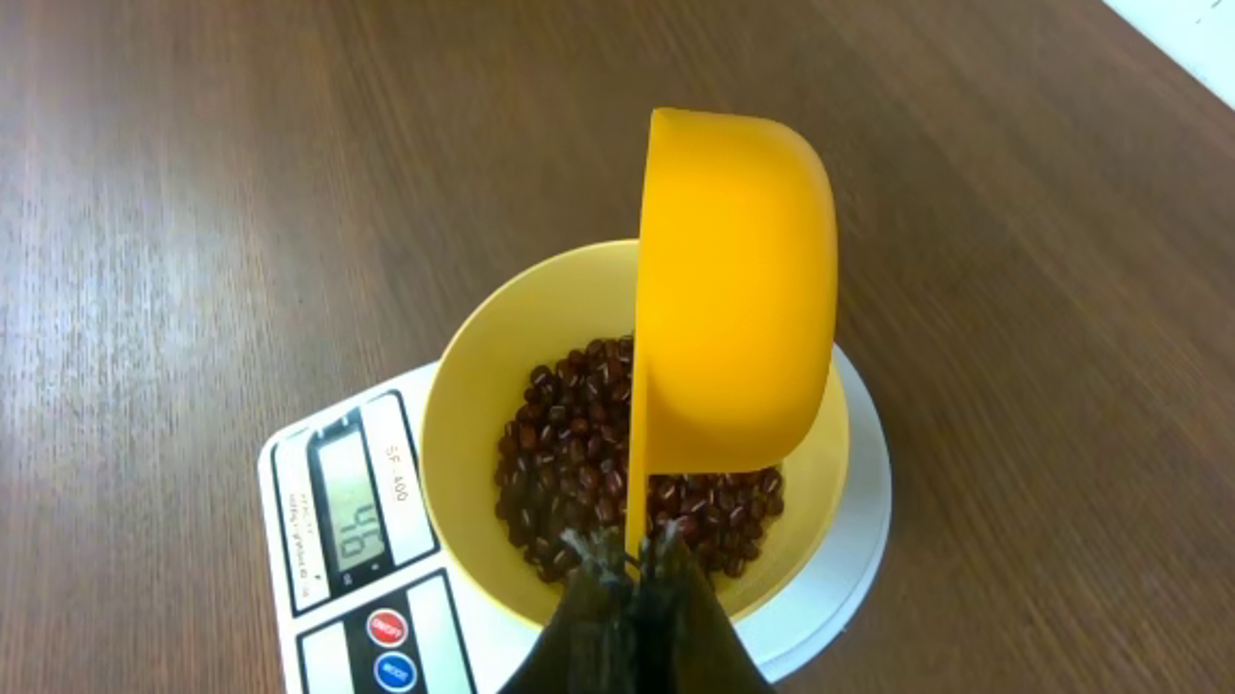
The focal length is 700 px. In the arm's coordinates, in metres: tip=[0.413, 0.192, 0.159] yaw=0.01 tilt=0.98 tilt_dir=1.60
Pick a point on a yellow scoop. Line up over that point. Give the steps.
Yellow scoop: pixel (735, 293)
Spot straight below the gripper: (664, 668)
Gap right in the image ~ 0.013 m
Gap up in the image ~ 0.034 m
Image right, in the arm's axes = (cos(yaw), sin(yaw)) = (cos(0.01), sin(0.01)) = (1.000, 0.010)
Image up, in the arm's axes = (-sin(yaw), cos(yaw)) = (-0.010, 1.000)
Move = gap right * image right + gap up * image up = 0.013 * (1.000, 0.010) + 0.034 * (-0.010, 1.000) = (0.013, 0.034) m
Target = tip + move = (0.413, 0.192) + (0.013, 0.034) = (0.426, 0.226) m
Distance to move = sqrt(0.013**2 + 0.034**2) = 0.036 m
Lined up to begin with (within 0.02 m)? 0.036 >= 0.02, so no
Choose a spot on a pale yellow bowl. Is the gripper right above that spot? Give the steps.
Pale yellow bowl: pixel (473, 409)
Spot straight below the gripper: (664, 668)
Gap right in the image ~ -0.057 m
Gap up in the image ~ 0.066 m
Image right, in the arm's axes = (cos(yaw), sin(yaw)) = (cos(0.01), sin(0.01)) = (1.000, 0.010)
Image up, in the arm's axes = (-sin(yaw), cos(yaw)) = (-0.010, 1.000)
Move = gap right * image right + gap up * image up = -0.057 * (1.000, 0.010) + 0.066 * (-0.010, 1.000) = (-0.058, 0.065) m
Target = tip + move = (0.413, 0.192) + (-0.058, 0.065) = (0.355, 0.257) m
Distance to move = sqrt((-0.058)**2 + 0.065**2) = 0.087 m
Lined up (within 0.02 m)? 0.087 >= 0.02, so no
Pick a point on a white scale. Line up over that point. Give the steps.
White scale: pixel (346, 548)
Spot straight below the gripper: (664, 668)
Gap right in the image ~ -0.112 m
Gap up in the image ~ 0.035 m
Image right, in the arm's axes = (cos(yaw), sin(yaw)) = (cos(0.01), sin(0.01)) = (1.000, 0.010)
Image up, in the arm's axes = (-sin(yaw), cos(yaw)) = (-0.010, 1.000)
Move = gap right * image right + gap up * image up = -0.112 * (1.000, 0.010) + 0.035 * (-0.010, 1.000) = (-0.112, 0.034) m
Target = tip + move = (0.413, 0.192) + (-0.112, 0.034) = (0.301, 0.226) m
Distance to move = sqrt((-0.112)**2 + 0.034**2) = 0.117 m
Lined up to begin with (within 0.02 m)? 0.117 >= 0.02, so no
